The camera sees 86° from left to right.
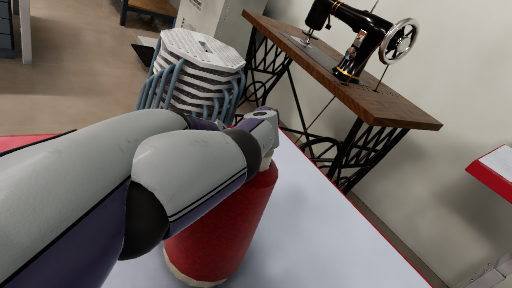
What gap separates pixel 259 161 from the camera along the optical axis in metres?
0.117

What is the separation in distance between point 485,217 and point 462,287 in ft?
1.196

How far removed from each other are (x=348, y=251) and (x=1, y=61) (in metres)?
1.987

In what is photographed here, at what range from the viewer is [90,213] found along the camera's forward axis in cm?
6.0

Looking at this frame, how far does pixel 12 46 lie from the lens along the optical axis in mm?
1513

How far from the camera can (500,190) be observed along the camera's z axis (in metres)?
0.715

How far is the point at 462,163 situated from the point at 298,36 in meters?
0.926

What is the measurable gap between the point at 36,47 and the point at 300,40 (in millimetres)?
1683

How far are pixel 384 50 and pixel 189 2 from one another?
1.648 meters

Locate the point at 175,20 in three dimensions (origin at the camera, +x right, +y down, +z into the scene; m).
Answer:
(-0.664, -1.018, 2.283)

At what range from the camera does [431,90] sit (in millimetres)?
1307

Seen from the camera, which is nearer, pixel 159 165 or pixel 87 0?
pixel 159 165

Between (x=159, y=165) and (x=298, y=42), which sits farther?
(x=298, y=42)

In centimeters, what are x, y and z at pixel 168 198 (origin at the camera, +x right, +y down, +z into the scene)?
(-2.5, 1.6, 8.0)

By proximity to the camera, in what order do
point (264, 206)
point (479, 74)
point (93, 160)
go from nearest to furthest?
point (93, 160)
point (264, 206)
point (479, 74)

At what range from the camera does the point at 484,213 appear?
119.7cm

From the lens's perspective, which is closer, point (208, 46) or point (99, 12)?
point (208, 46)

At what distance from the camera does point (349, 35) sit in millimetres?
1590

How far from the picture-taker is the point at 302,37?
48.52 inches

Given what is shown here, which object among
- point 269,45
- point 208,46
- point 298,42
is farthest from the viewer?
point 269,45

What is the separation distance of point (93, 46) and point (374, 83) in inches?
77.58

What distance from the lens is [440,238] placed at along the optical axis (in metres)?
1.330

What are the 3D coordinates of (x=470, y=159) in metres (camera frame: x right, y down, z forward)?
(0.943, 0.068, 1.218)
